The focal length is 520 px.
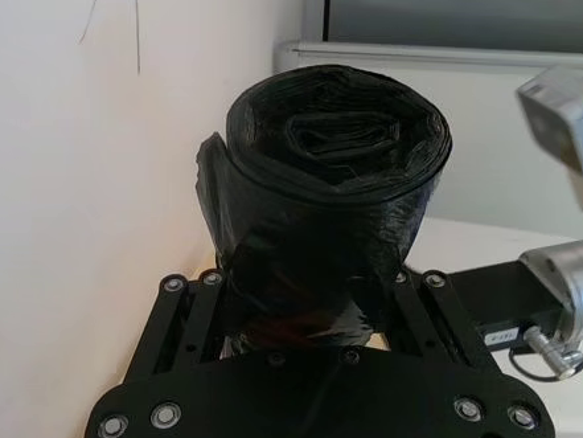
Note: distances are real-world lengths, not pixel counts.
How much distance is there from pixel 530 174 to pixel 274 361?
2.854 feet

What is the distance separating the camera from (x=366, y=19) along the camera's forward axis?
105.1 cm

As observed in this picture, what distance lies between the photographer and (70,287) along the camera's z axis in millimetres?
375

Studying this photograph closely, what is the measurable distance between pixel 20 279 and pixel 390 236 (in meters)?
0.278

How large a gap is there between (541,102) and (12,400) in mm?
346

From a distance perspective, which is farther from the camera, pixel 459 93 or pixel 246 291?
pixel 459 93

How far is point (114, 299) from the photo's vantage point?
1.451ft

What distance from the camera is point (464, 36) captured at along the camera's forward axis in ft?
3.390

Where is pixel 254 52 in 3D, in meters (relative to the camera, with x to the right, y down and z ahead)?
(-0.053, -0.240, 0.734)

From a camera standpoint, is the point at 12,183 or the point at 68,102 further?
the point at 68,102

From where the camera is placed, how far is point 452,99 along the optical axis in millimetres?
851

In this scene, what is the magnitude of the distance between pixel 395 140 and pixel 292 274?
0.040m

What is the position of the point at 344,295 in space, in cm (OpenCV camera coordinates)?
(1.3, 1.9, 13.1)

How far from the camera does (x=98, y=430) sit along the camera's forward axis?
0.343ft

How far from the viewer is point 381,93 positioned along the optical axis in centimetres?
13.1

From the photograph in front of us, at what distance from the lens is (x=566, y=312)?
0.284 m

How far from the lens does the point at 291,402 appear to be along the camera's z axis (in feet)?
0.354

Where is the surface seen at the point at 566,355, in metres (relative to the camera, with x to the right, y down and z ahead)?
(0.147, 0.072, 0.283)

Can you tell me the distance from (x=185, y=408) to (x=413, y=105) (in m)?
0.087

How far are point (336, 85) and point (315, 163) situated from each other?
0.099 ft

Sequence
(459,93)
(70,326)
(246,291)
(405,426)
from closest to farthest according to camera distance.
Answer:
(405,426) → (246,291) → (70,326) → (459,93)

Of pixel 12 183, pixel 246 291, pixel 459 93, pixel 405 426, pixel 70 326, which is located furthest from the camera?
pixel 459 93

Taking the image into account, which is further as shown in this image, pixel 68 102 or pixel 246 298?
pixel 68 102
